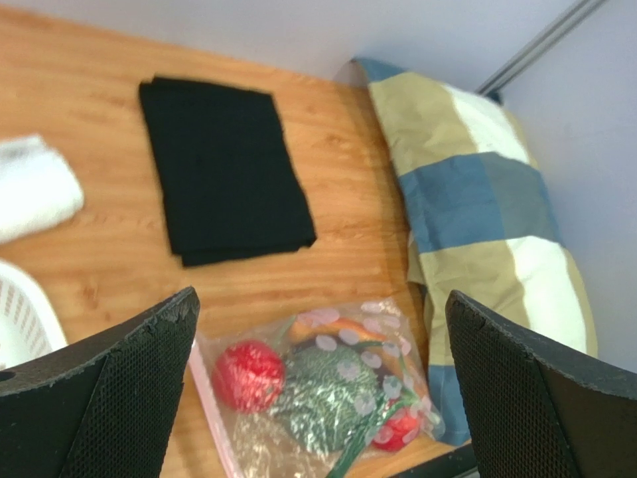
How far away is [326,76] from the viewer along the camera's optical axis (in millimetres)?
852

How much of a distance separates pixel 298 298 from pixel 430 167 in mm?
327

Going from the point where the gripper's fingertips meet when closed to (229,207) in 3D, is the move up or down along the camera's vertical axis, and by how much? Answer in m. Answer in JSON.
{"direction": "up", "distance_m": 0.065}

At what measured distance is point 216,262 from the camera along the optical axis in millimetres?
569

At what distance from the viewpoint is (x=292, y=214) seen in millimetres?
655

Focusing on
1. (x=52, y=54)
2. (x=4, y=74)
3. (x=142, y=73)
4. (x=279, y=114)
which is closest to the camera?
(x=4, y=74)

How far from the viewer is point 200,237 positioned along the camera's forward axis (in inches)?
22.26

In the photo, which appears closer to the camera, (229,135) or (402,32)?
(229,135)

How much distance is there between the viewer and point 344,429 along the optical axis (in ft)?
1.528

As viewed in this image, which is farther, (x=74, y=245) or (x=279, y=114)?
(x=279, y=114)

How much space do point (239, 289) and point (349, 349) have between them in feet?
0.553

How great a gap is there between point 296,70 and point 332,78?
0.080 meters

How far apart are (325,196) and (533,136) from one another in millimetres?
499

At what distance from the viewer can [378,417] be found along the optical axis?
489mm

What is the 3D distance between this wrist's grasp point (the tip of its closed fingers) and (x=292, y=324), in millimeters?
418

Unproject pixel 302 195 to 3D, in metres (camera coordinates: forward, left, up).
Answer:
(0.687, 0.026, 0.069)

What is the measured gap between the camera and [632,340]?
0.724 metres

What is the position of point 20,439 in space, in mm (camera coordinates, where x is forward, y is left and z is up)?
(62, 43, -29)

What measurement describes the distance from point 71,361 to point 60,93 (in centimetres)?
60.7

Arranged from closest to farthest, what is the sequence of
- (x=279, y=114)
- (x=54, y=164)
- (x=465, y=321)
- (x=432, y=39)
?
(x=465, y=321) → (x=54, y=164) → (x=279, y=114) → (x=432, y=39)

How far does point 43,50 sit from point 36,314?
400 millimetres

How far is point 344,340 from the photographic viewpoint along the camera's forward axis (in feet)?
1.754

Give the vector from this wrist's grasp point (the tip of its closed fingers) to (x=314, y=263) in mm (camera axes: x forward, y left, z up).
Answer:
(510, 8, -17)

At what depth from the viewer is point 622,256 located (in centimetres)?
74.5

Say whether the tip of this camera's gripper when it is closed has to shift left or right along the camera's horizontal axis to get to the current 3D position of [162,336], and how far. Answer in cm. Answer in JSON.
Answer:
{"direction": "left", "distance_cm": 4.2}

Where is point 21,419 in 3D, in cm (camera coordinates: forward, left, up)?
(6.2, 4.3, -2.6)

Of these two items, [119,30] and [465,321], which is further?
[119,30]
